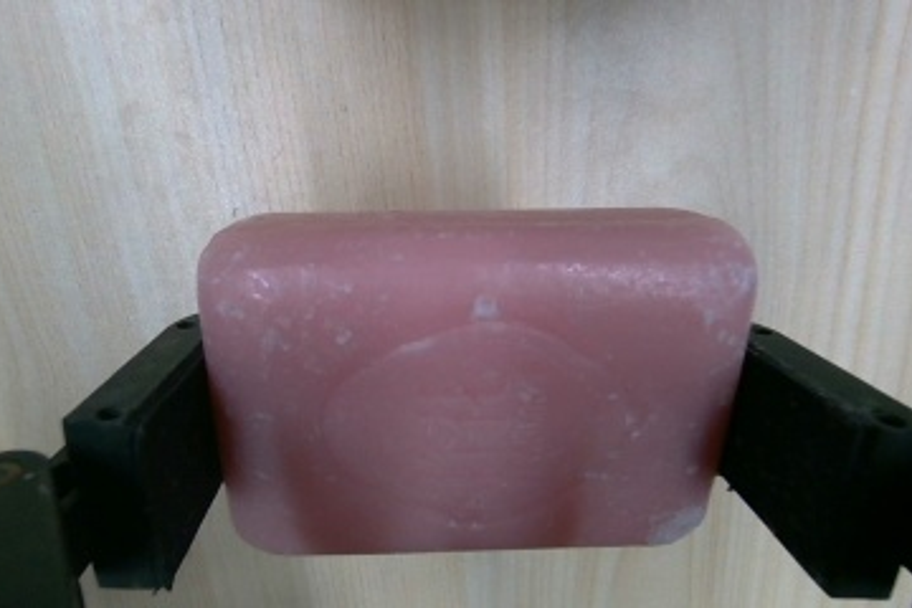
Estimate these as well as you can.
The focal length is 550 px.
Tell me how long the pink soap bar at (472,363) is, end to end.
Looks like 0.074m.
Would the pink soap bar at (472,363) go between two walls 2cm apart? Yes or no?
no
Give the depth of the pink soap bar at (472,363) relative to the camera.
About 0.074m from the camera.
